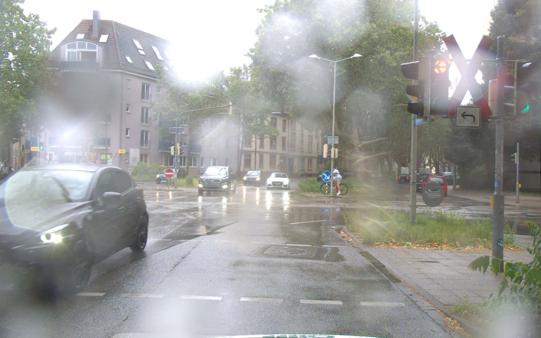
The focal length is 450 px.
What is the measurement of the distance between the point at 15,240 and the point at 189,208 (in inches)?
978

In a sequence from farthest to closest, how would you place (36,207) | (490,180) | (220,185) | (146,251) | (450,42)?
(490,180) → (220,185) → (146,251) → (450,42) → (36,207)

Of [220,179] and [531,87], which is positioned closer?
[531,87]

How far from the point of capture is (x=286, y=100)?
139 feet

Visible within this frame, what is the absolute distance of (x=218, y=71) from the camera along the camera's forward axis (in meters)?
57.7

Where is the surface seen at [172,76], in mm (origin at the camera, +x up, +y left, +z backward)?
(9986, 12019, -53130)

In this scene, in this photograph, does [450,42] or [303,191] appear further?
[303,191]

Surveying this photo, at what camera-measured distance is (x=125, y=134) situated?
53.4 metres

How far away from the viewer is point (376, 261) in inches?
297

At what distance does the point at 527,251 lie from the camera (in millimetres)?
8837

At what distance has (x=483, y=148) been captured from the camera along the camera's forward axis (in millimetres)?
41416

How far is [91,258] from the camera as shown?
5736mm

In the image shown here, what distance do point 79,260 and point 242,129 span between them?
68729mm

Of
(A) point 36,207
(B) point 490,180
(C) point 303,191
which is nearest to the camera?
(A) point 36,207

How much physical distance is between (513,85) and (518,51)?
1.59 feet

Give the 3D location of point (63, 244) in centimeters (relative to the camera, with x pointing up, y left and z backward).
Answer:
(-89, 253, -544)

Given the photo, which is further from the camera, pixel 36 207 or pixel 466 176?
pixel 466 176

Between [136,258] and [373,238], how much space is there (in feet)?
15.4

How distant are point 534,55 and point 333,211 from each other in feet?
69.8

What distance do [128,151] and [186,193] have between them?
26.7 metres

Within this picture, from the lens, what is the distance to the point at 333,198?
2755 cm

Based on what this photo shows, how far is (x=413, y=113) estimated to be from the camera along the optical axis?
7181 millimetres

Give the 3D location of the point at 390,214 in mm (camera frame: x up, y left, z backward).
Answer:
(-1164, -2939, -11532)
